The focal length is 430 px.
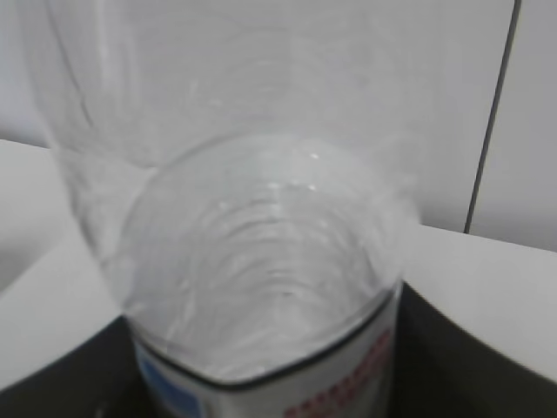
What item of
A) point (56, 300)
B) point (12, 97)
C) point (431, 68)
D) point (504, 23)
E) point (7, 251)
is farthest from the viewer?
point (12, 97)

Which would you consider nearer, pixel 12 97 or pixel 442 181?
pixel 442 181

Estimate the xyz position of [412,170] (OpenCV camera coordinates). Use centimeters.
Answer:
(10.5, -1.8, 34.3)

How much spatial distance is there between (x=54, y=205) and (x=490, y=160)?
15.92 inches

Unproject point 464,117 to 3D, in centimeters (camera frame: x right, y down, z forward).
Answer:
(12.8, -5.2, 30.0)

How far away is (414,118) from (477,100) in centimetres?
4.3

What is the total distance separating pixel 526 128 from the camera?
0.948 ft

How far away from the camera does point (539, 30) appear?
0.818 ft

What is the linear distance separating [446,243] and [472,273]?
1.30 inches

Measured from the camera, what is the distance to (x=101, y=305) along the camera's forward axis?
33.1 cm

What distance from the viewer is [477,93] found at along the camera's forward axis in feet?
0.938

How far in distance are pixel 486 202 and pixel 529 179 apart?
36 mm

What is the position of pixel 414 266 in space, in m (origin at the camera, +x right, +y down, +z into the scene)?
(0.103, 0.056, 0.328)

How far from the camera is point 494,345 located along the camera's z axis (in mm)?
273

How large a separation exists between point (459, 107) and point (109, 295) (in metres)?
0.297

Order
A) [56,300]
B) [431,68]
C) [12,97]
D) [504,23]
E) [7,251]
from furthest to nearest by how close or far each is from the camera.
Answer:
[12,97] → [7,251] → [56,300] → [431,68] → [504,23]

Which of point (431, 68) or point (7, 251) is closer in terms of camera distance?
point (431, 68)

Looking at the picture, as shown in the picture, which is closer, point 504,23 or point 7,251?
point 504,23

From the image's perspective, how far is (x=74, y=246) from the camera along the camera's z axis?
0.387 metres

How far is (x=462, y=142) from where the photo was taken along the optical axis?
12.31 inches

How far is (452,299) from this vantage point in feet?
0.991

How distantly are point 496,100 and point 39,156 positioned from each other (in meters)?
0.491

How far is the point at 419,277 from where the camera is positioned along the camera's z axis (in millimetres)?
320
